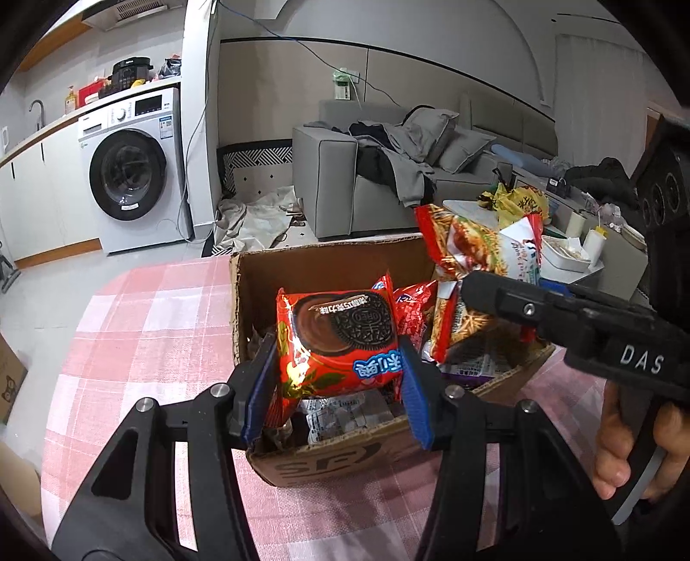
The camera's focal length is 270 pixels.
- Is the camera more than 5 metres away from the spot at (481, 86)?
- no
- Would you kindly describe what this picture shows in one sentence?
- A black gripper holds a red snack packet in front of an open box while another gripper, held by a hand, grasps a second packet, with a home interior behind them.
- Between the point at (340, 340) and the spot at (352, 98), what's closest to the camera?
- It looks like the point at (340, 340) is nearer.
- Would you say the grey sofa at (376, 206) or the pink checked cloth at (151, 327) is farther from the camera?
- The grey sofa.
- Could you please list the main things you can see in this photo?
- I can see a cardboard box of packaged snacks, black grippers, a hand, a checked cloth, a sofa and a front-loading appliance.
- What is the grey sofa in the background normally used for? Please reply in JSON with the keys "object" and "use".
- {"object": "grey sofa", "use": "sitting or lounging on"}
